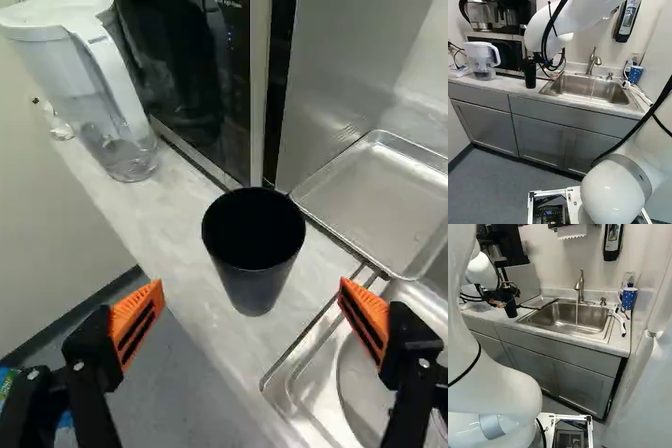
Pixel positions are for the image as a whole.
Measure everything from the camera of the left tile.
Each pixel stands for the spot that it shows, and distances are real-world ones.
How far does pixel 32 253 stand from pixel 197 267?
864 mm

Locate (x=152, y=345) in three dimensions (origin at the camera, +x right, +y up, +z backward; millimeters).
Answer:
(-345, -598, -1109)

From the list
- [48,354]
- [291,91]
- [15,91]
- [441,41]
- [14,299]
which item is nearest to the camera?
[291,91]

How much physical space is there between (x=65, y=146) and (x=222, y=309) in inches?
23.13

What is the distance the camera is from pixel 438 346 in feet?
0.295

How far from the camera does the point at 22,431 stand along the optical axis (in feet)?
0.275

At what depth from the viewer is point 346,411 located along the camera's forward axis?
0.842ft

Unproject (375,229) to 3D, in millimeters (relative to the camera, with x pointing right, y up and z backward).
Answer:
(267, -9, -364)

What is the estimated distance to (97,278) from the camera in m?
1.194

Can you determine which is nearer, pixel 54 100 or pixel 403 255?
pixel 403 255

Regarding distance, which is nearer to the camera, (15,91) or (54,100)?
(54,100)

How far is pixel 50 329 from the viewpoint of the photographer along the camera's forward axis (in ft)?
3.839

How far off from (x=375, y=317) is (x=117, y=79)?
361 mm

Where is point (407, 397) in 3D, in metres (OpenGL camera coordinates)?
(0.075, -0.071, -0.079)

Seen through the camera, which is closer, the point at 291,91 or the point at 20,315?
the point at 291,91

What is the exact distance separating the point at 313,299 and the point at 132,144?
0.418 metres

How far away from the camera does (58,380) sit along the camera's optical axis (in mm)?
109

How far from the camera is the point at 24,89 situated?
2.155 ft

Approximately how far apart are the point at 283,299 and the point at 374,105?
1.361ft

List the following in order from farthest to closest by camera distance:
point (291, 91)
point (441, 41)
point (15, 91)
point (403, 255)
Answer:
point (15, 91) → point (441, 41) → point (403, 255) → point (291, 91)

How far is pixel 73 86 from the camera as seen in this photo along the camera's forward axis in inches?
13.13

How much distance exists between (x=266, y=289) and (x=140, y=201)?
35.6 cm

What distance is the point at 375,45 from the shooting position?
0.288 meters
